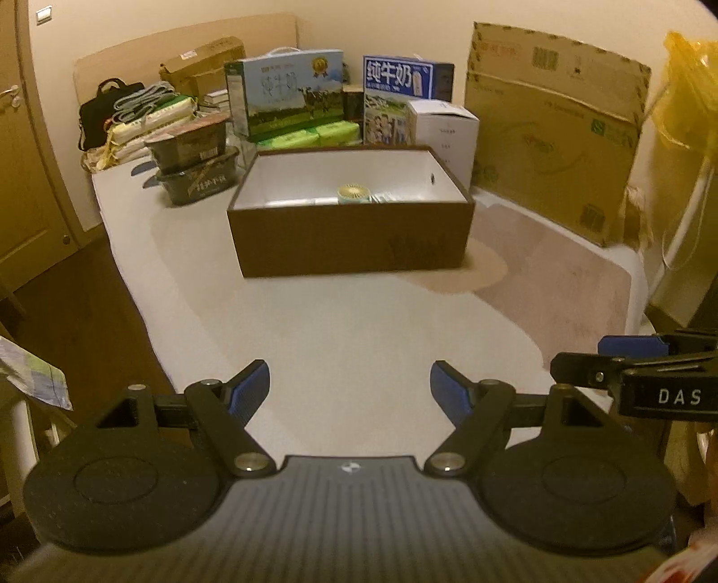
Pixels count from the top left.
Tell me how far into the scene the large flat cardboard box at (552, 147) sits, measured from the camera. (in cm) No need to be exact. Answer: 55
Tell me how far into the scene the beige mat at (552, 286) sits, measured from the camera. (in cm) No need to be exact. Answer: 48
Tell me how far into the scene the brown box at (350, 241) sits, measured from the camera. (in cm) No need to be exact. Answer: 46
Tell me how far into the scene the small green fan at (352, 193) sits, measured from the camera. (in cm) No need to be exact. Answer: 63
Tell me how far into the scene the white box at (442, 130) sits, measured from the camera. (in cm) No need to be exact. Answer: 60
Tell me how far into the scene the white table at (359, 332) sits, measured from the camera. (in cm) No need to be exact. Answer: 42
